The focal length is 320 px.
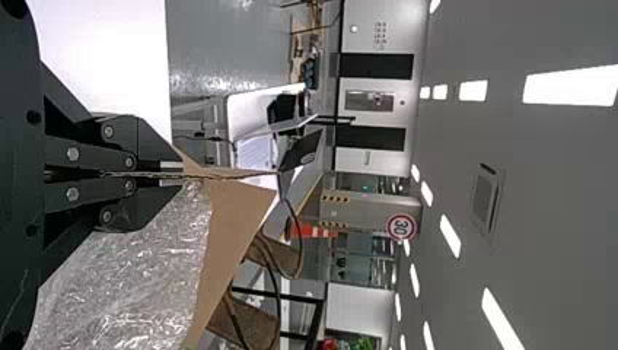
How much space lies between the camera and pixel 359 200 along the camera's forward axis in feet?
26.684

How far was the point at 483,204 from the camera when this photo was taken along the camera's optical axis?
3909 millimetres

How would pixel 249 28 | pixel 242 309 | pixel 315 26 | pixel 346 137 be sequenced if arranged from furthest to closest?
1. pixel 346 137
2. pixel 315 26
3. pixel 249 28
4. pixel 242 309

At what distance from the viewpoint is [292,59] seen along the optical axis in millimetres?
4340

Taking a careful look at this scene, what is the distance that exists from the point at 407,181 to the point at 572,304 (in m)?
8.069

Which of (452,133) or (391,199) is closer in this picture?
(452,133)

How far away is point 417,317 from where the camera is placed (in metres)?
7.139

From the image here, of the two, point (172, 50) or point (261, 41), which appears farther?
point (261, 41)

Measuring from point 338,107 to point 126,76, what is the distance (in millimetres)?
9841

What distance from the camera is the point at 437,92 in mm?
6859

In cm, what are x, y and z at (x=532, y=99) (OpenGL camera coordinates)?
(211.5, 69.8, -296.5)

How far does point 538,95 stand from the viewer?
2877mm

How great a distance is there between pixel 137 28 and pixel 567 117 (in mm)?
3026

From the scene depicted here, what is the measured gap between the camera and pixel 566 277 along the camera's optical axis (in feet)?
7.575

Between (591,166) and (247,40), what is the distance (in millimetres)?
2972

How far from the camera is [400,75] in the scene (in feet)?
30.574

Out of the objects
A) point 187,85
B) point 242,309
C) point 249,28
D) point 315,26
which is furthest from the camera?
point 315,26

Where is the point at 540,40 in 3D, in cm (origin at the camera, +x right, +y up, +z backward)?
(216.8, 125.7, -294.2)

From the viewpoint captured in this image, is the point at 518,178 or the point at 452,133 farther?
the point at 452,133

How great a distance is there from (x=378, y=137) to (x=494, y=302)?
705.4 cm

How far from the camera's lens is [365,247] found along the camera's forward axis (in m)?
11.270

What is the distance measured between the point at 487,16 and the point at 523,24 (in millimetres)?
1198

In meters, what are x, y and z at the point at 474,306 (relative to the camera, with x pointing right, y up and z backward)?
(2.087, -1.695, -3.966)
